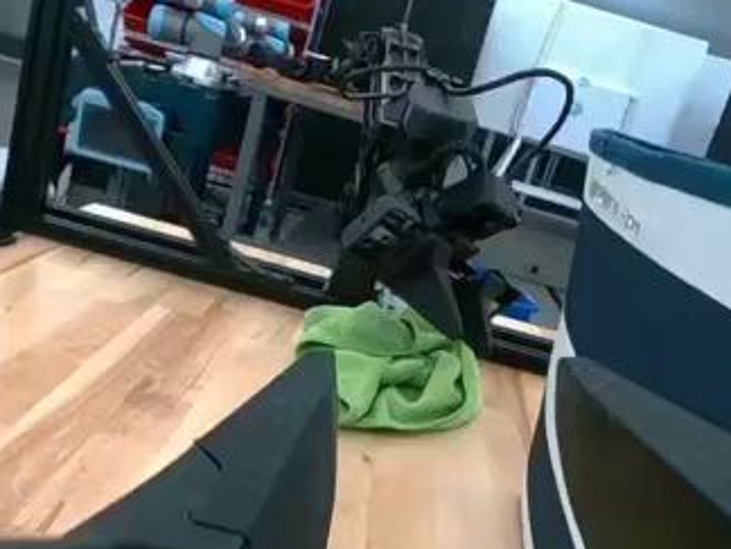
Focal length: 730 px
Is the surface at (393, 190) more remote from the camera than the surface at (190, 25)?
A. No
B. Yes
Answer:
A. No
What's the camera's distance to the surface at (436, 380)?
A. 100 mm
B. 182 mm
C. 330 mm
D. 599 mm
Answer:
D. 599 mm
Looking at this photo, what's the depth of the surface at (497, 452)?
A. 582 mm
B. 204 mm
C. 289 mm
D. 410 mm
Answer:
A. 582 mm
